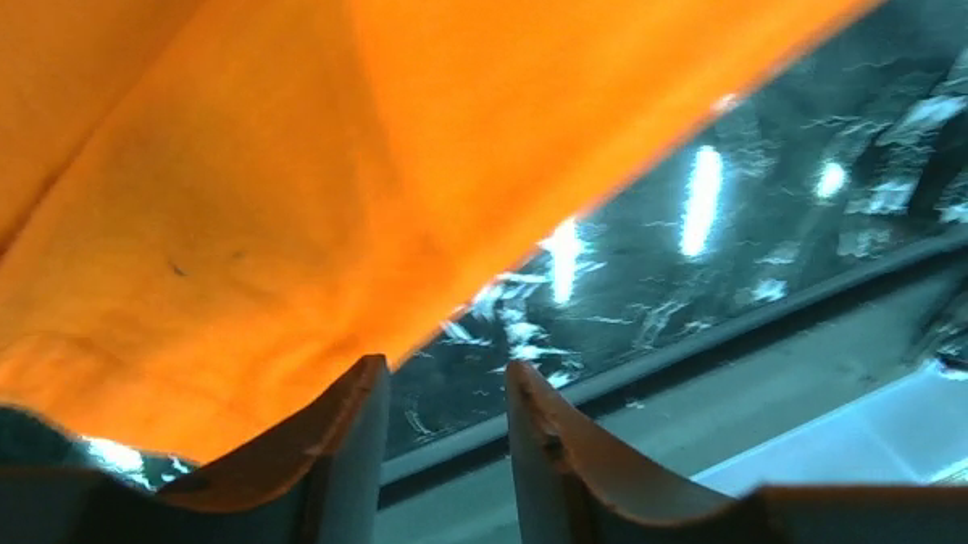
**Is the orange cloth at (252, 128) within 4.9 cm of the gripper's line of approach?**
Nope

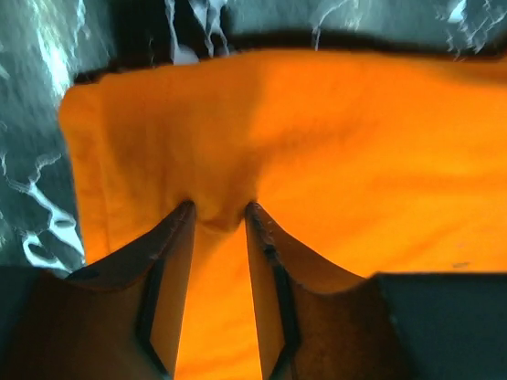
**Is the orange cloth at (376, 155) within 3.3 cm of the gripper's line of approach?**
Nope

